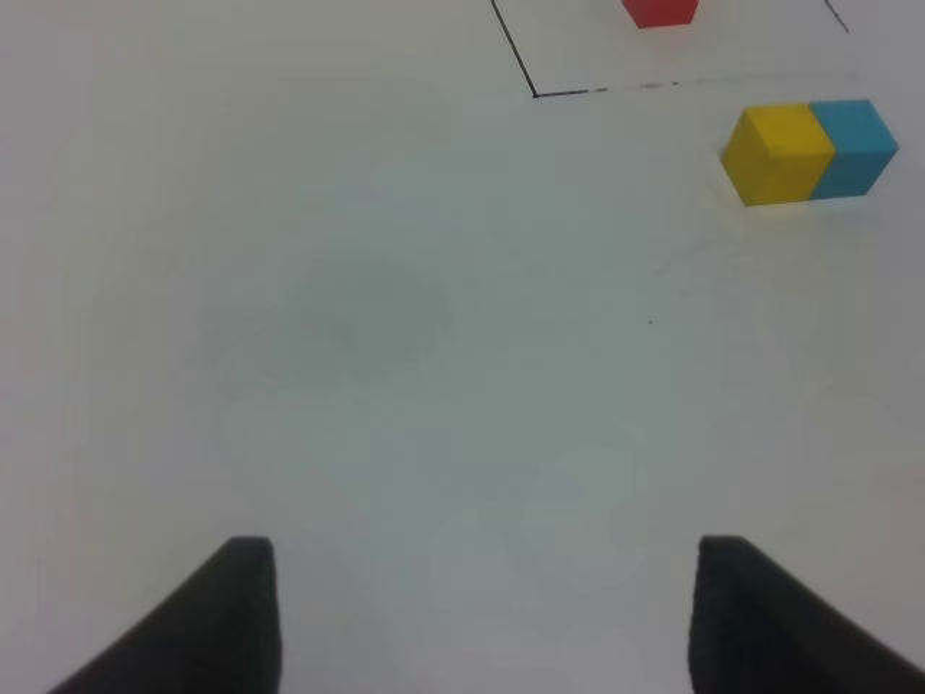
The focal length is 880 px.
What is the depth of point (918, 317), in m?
0.449
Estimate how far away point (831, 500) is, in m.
0.385
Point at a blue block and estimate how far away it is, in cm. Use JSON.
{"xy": [857, 145], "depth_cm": 46.7}
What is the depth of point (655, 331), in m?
0.430
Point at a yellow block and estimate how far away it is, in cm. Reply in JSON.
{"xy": [778, 152], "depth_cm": 45.9}
